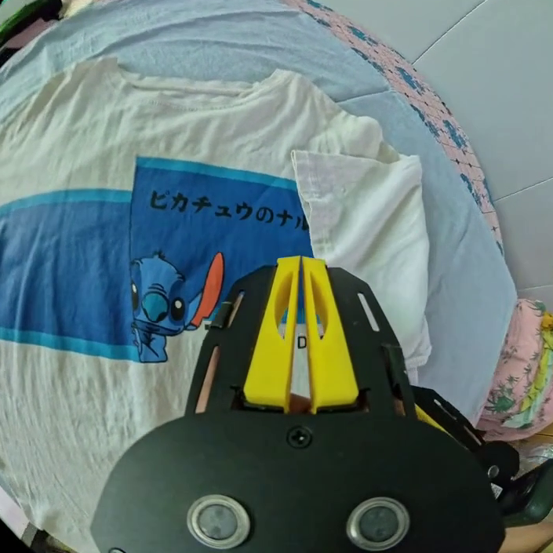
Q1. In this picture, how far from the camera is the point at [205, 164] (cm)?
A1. 23.0 cm

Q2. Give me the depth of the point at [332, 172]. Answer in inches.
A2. 10.3 in

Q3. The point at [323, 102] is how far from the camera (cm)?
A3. 28.9 cm

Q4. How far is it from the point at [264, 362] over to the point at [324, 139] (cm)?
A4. 31.6 cm

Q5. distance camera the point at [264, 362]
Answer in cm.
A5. 7.1 cm

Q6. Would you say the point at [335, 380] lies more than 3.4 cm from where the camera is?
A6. Yes

